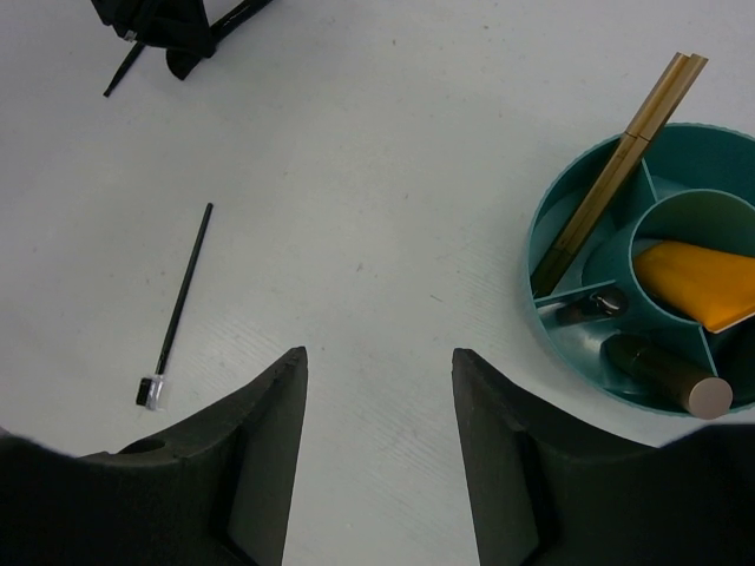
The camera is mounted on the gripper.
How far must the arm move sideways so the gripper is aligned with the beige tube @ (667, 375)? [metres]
right: 0.14 metres
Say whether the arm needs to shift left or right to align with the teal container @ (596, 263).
right
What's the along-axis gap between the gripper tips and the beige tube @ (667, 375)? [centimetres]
4 centimetres
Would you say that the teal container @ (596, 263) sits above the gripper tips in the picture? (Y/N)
Y
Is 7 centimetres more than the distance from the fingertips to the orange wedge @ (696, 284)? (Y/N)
N
